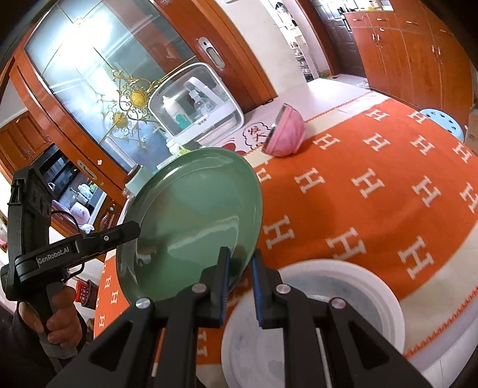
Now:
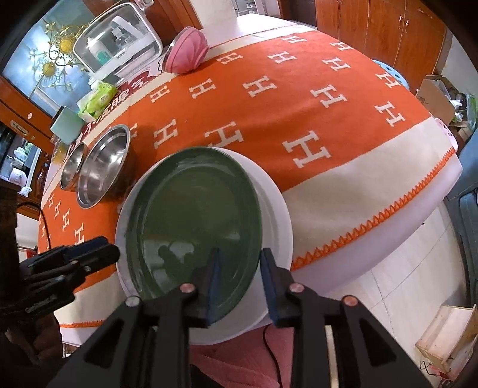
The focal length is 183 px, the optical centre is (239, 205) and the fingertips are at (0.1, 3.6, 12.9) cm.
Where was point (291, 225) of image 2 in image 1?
[405, 332]
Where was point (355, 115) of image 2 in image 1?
[449, 211]
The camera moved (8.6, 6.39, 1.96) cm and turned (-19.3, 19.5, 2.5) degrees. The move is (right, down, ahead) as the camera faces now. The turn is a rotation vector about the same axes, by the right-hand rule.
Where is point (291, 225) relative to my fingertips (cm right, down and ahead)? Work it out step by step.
In image 1: (405, 332)
Lens distortion: too large to triangulate
Estimated depth ≈ 16.6 cm
Right of the camera = (x - centre x) · depth / focal length = (291 - 239) · 16.6 / 183 = 4.7 cm
Down from the camera = (y - centre y) · depth / focal length = (225 - 205) · 16.6 / 183 = 1.8 cm
Offset = (right, down, depth) - fingertips = (4.7, 1.8, 16.6) - (0.1, 3.6, 12.9) = (4.6, -1.8, 3.7) cm
Is that point where the fingertips would close? no
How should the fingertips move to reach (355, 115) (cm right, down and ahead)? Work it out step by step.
In image 1: (449, 211)
Lens distortion: too large to triangulate
Estimated depth ≈ 19.7 cm
Right of the camera ≈ 16.5 cm
Down from the camera ≈ -12.8 cm
Offset = (right, down, depth) - fingertips = (16.5, -12.8, 19.7) - (0.1, 3.6, 12.9) = (16.4, -16.4, 6.8) cm
Is that point where the fingertips would close? no
